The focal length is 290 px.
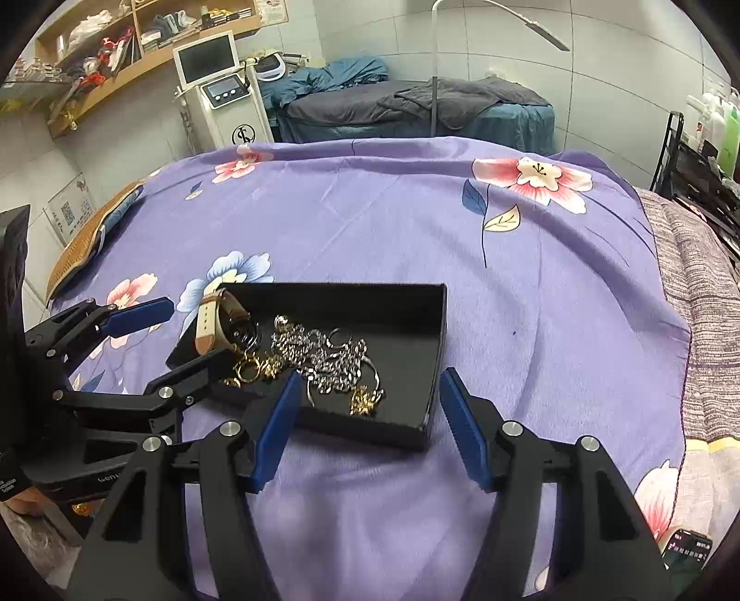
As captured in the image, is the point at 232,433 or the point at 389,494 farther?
the point at 389,494

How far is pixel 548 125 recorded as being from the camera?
2.414 feet

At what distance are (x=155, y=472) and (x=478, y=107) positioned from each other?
90.8 cm

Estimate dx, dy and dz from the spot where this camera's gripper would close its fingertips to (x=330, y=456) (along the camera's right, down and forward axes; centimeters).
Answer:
(-2.4, 5.8, 2.2)

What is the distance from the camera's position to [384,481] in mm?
134

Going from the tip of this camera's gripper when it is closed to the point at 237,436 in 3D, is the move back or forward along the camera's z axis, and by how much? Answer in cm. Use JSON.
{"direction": "back", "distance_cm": 5.9}

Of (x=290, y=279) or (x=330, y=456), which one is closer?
(x=330, y=456)

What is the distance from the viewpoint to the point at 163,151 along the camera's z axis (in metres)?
1.317

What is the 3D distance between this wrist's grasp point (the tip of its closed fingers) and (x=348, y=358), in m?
0.071

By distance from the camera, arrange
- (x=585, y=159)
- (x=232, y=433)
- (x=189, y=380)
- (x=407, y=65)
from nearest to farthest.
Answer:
1. (x=232, y=433)
2. (x=189, y=380)
3. (x=585, y=159)
4. (x=407, y=65)

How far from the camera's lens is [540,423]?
5.02 inches

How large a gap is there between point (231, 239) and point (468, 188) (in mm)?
325

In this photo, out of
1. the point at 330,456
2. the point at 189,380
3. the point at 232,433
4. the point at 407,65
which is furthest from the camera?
the point at 407,65

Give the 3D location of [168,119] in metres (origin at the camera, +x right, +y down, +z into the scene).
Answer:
(-1.289, -1.160, 1.210)

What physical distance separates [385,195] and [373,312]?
211mm

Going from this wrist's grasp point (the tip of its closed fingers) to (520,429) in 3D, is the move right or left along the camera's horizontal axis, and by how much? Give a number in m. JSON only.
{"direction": "right", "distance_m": 0.045}

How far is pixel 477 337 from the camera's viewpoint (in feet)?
0.602

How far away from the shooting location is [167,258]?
36.7 centimetres

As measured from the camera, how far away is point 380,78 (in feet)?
4.751

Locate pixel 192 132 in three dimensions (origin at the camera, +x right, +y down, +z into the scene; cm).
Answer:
(-98.3, -93.0, 116.0)

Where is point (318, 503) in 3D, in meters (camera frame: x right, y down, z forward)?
(-0.029, 0.116, 0.130)

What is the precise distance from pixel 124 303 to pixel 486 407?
461 mm

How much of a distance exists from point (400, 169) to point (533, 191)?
0.195 m

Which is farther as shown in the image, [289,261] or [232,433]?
[289,261]

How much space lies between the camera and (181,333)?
25.8 centimetres

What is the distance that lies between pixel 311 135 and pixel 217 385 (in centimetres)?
151.2

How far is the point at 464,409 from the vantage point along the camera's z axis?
0.285ft
